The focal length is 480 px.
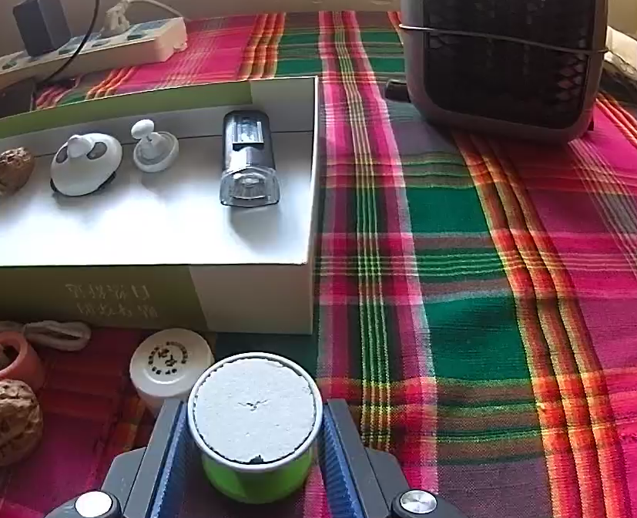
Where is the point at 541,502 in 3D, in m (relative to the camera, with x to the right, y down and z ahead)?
(0.070, 0.071, 0.118)

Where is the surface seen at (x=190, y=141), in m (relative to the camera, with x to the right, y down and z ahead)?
(-0.074, -0.070, 0.268)

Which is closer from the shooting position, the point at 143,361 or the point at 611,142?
the point at 143,361

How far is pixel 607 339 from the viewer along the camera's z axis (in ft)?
0.52

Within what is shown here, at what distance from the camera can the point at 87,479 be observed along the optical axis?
0.13 meters

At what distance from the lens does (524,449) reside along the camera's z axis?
13.2 centimetres

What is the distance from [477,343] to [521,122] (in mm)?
148

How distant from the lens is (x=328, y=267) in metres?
0.19

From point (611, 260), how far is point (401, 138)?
13.4cm

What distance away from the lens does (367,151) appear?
0.26m

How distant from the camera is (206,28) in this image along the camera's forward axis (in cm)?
47.3

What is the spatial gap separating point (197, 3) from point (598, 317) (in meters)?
0.55

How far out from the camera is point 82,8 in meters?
0.51

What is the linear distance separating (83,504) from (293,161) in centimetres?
20.3

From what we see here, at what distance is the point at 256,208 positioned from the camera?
0.22 m

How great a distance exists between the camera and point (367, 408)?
14.4 centimetres

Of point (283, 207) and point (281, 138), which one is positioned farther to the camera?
point (281, 138)

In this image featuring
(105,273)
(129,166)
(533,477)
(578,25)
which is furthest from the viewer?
(129,166)

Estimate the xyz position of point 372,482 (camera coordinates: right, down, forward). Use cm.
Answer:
(1.1, 4.2, 8.3)

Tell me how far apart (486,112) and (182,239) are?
17.9cm

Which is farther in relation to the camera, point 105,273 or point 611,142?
point 611,142

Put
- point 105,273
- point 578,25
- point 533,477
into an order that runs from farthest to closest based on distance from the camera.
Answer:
point 578,25
point 105,273
point 533,477

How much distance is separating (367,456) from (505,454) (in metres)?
0.07
